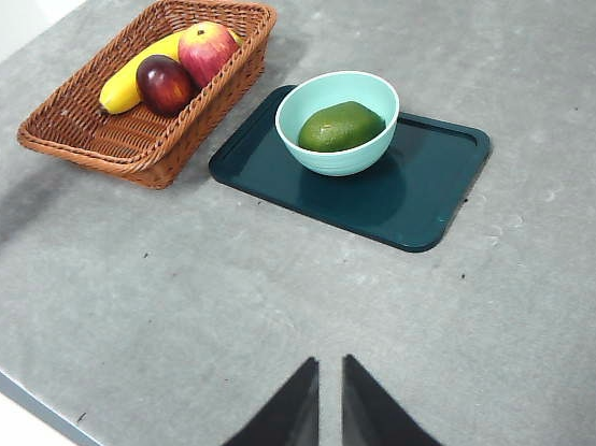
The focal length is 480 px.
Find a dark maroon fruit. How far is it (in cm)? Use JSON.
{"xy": [166, 82], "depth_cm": 53.9}
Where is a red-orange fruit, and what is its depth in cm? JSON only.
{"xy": [207, 52], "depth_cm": 54.7}
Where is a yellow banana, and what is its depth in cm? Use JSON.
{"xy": [122, 90], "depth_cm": 56.5}
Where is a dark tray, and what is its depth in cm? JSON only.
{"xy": [427, 193], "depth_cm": 46.4}
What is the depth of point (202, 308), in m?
0.429
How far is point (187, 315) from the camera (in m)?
0.427
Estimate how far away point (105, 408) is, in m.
0.388
